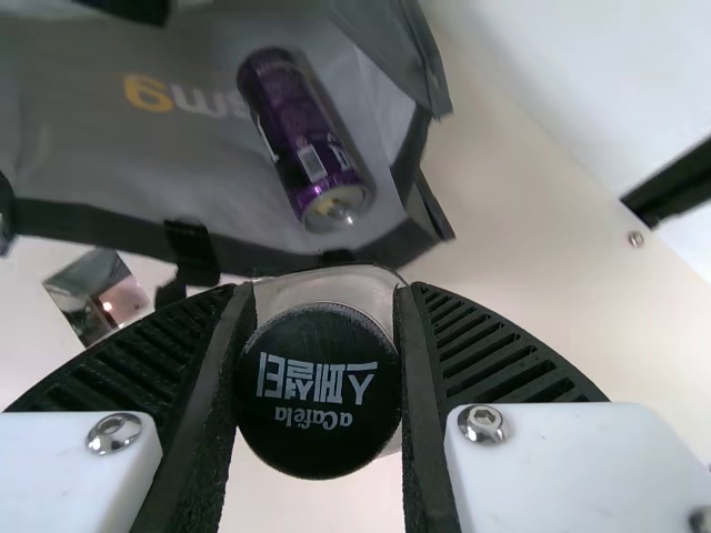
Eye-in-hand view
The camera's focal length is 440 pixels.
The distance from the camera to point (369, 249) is 33.4 cm.
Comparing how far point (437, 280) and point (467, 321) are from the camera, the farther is point (437, 280).
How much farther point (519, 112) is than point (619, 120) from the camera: 7.0 cm.
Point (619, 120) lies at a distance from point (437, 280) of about 19.5 cm.
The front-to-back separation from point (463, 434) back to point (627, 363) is 29.5 cm.
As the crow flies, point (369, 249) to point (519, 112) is 21.8 cm.
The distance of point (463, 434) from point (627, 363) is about 36.5 cm.
